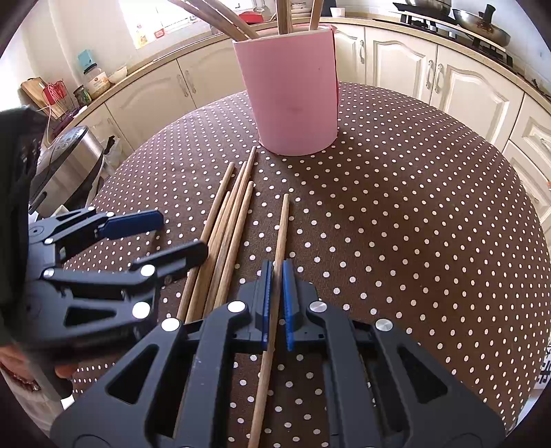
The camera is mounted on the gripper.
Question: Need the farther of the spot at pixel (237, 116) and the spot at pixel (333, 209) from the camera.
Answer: My answer is the spot at pixel (237, 116).

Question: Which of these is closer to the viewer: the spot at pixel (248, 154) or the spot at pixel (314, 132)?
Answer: Looks like the spot at pixel (314, 132).

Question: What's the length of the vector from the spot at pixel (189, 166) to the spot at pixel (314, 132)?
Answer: Close to 13.7 centimeters.

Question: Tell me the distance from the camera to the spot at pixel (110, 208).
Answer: About 21.1 centimeters from the camera.

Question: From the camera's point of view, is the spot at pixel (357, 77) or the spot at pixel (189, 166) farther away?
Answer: The spot at pixel (357, 77) is further.

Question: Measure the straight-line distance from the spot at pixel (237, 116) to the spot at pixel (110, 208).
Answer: Roughly 21.0 centimeters in a straight line.

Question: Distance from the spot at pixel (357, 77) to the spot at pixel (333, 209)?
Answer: The distance is about 127.4 centimeters.

